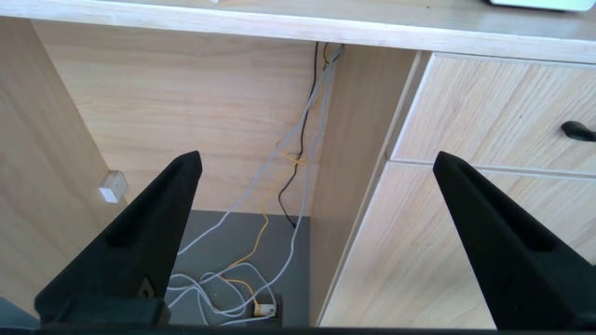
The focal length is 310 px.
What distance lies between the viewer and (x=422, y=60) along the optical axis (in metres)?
0.27

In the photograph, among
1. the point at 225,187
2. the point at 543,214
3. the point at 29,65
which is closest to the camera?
the point at 543,214

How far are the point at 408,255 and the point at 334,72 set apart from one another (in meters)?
0.48

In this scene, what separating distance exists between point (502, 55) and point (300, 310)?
3.214 ft

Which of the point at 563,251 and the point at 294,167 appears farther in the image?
the point at 294,167

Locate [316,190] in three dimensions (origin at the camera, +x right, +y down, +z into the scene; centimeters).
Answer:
(5.9, 6.2, 107.6)

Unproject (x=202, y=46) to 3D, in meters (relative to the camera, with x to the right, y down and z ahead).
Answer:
(-0.243, -0.316, 0.792)

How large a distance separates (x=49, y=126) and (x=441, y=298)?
40.97 inches

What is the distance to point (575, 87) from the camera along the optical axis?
0.900 feet

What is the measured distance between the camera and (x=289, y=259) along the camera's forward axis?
45.12 inches

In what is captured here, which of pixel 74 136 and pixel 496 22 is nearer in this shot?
pixel 496 22

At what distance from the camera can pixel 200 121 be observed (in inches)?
37.65

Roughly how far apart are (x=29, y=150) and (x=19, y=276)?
0.32 m

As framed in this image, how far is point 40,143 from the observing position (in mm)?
818

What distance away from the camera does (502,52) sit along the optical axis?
251 millimetres

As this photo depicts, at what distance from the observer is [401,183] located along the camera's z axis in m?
0.37

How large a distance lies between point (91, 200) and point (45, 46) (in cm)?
47.1

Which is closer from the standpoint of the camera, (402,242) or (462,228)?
(462,228)

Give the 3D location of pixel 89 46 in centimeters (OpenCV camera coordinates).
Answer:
(-53.4, -32.2, 80.2)

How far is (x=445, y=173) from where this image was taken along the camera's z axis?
12.4cm

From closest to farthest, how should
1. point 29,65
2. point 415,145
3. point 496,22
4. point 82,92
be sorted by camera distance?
1. point 496,22
2. point 415,145
3. point 29,65
4. point 82,92

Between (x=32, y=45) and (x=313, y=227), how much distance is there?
932 mm

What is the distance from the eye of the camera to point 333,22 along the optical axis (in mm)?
236
